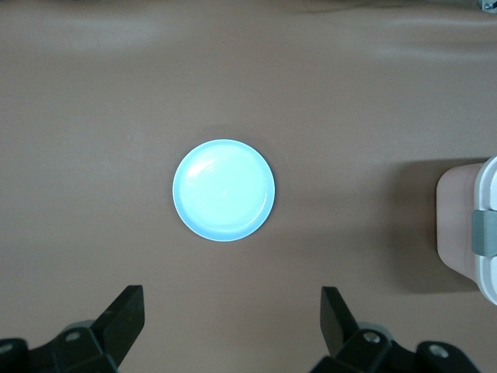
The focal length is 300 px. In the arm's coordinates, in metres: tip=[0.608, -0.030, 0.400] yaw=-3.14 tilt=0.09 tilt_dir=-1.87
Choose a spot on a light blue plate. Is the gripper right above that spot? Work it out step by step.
Light blue plate: at (223, 184)
Spot straight below the gripper: (240, 222)
Error right in the image: about -0.031 m
Error up in the image: about 0.072 m
Image right, in the arm's axes = (cos(yaw), sin(yaw)) = (cos(-3.14), sin(-3.14)) = (-1.000, -0.002)
Image up, in the arm's axes = (-sin(yaw), cos(yaw)) = (0.002, -1.000)
Move = error right * image right + error up * image up = -0.031 * (-1.000, -0.002) + 0.072 * (0.002, -1.000) = (0.031, -0.072) m
New position = tip + move = (0.608, -0.030) + (0.031, -0.072) = (0.639, -0.102) m
Distance to move = sqrt(0.031^2 + (-0.072)^2) = 0.078 m
Lined up (within 0.02 m)? 0.078 >= 0.02, so no
